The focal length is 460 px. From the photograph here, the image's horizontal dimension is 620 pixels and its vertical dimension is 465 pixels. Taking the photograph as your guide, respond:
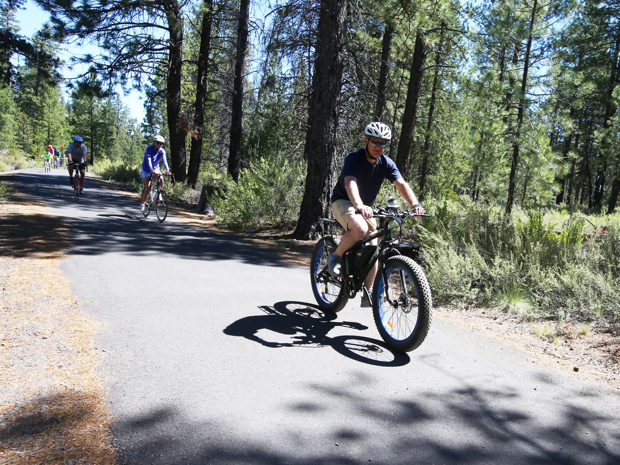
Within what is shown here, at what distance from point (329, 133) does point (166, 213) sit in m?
5.68

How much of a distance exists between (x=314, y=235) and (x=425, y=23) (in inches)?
219

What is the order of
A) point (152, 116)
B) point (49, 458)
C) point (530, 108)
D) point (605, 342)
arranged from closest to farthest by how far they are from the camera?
point (49, 458) → point (605, 342) → point (530, 108) → point (152, 116)

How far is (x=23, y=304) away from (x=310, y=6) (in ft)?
39.2

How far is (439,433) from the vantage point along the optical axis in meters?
3.10

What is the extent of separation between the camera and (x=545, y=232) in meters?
7.18

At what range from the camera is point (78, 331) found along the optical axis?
14.6 feet

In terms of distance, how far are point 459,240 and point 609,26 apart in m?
26.3

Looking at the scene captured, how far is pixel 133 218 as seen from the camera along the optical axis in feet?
43.8

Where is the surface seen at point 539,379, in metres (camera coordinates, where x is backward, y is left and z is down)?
(-4.13, -2.06, 1.32)

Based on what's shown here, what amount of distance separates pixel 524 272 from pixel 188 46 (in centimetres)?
2408

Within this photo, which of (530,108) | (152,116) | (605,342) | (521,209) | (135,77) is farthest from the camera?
(152,116)

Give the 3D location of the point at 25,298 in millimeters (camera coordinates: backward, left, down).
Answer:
(-5280, 3300, 771)

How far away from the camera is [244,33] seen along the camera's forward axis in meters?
18.3

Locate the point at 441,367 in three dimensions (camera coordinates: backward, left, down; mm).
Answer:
(-4232, -1208, 1243)

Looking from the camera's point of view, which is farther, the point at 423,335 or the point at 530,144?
the point at 530,144

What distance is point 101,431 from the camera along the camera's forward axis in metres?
2.86

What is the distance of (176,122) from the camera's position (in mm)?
21121

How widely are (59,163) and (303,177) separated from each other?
53114mm

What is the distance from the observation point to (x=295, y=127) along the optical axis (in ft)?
54.1

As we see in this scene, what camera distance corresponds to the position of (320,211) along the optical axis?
35.4ft

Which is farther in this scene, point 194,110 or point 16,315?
point 194,110
